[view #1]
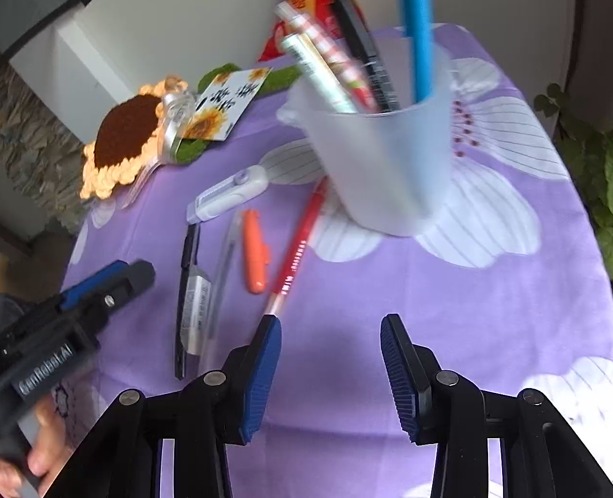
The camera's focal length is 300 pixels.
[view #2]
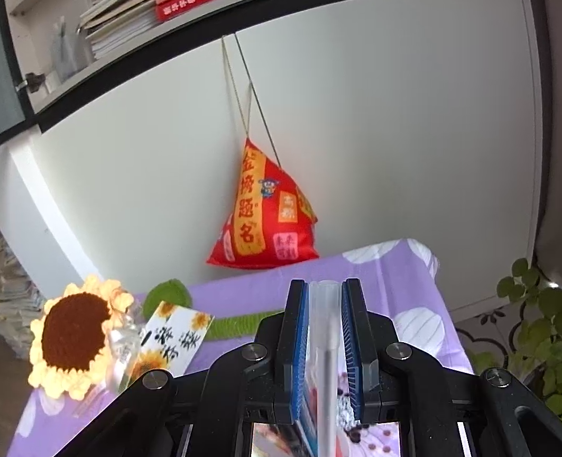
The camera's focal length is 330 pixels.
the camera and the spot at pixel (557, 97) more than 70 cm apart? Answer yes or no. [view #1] No
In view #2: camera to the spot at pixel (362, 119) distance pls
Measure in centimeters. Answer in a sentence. The depth of the spot at pixel (362, 119) is 51.4 cm.
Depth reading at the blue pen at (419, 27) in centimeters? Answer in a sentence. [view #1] The blue pen at (419, 27) sits 9.9 cm from the camera.
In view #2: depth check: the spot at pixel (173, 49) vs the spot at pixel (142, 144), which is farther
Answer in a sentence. Between the spot at pixel (142, 144) and the spot at pixel (173, 49), the one that lies farther from the camera is the spot at pixel (142, 144).
